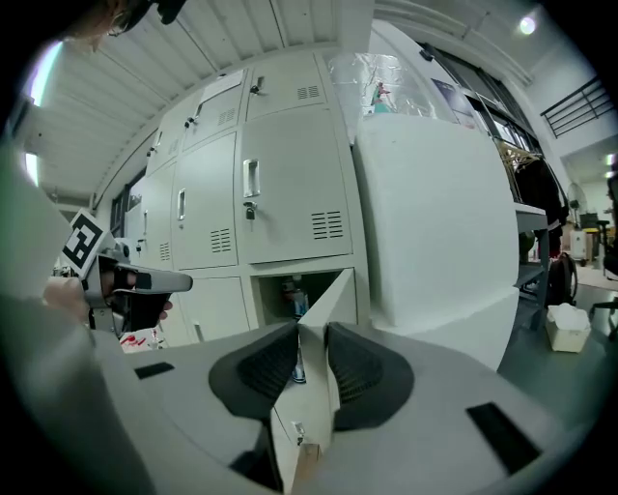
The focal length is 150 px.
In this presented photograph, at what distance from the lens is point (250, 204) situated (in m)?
0.318

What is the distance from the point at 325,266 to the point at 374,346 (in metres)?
0.273

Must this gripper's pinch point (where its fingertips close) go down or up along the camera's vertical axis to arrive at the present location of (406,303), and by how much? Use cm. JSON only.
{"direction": "down", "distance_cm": 6.4}

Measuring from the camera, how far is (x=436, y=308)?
262mm

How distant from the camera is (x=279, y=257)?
0.345 metres

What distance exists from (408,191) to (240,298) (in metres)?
0.489

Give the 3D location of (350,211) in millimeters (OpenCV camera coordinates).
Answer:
(93, -88, 329)

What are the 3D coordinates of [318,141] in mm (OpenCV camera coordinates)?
(21, -283, 334)

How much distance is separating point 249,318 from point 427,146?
0.645m

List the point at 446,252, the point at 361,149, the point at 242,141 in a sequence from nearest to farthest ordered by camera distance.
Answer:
the point at 446,252 < the point at 361,149 < the point at 242,141

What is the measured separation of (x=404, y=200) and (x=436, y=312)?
27.0 cm

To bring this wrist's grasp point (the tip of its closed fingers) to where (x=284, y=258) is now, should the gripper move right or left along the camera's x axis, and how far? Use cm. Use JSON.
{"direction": "left", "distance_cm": 5.4}

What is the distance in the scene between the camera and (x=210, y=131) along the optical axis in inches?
14.96

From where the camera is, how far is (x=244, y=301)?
371 mm

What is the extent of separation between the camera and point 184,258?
1.293 feet

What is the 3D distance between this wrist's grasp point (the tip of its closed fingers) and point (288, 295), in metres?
0.571

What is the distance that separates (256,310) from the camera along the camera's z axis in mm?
372

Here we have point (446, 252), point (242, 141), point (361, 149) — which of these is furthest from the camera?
point (242, 141)

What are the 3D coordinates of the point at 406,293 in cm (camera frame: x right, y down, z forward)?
(20.5, 9.5, 27.2)

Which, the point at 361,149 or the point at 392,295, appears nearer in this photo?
the point at 392,295

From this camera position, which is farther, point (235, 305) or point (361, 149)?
point (235, 305)

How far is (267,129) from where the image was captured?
0.352 meters

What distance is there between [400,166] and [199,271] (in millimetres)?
605

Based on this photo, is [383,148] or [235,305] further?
[235,305]

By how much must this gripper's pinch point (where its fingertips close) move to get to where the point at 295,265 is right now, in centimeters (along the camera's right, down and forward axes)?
(-2.7, -1.3, 24.1)

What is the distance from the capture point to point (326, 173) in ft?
1.091

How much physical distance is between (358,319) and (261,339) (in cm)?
31.9
